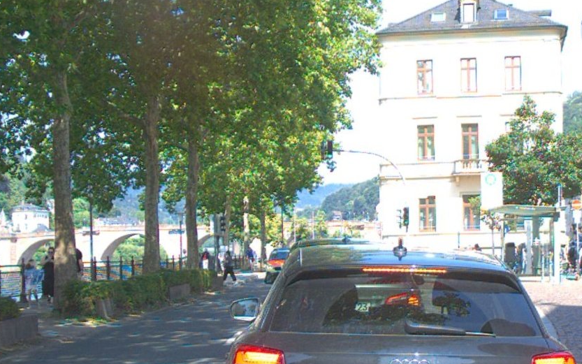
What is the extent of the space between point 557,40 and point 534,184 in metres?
26.7

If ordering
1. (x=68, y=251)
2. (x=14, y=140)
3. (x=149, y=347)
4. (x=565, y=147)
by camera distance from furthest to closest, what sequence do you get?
(x=565, y=147) > (x=14, y=140) > (x=68, y=251) > (x=149, y=347)

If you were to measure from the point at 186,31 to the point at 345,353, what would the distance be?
31672 millimetres

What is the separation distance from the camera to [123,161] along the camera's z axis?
1966 inches

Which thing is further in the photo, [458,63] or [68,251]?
[458,63]

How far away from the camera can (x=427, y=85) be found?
69.4 metres

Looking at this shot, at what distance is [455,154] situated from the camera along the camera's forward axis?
68.5m

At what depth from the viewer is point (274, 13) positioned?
3291 cm

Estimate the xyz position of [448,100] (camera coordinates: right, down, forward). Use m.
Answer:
(9.65, -4.77, 68.77)

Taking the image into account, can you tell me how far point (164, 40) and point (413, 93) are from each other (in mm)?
33418

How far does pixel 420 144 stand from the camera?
69168 millimetres

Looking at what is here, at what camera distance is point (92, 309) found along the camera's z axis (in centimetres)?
2678

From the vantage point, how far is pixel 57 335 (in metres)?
21.8

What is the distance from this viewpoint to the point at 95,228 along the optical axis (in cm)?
4289

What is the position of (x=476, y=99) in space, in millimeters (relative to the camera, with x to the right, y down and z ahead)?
(11337, -4768, 68442)

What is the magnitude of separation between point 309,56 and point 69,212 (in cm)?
995

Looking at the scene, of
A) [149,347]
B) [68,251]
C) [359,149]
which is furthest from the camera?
[359,149]

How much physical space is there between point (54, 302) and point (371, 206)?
123 ft

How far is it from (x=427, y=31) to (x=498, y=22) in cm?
430

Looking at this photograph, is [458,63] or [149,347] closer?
[149,347]

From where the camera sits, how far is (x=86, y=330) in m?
23.9

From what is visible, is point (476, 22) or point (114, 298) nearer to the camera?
point (114, 298)

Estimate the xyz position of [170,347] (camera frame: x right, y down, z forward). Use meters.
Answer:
(-1.89, 2.47, 17.73)
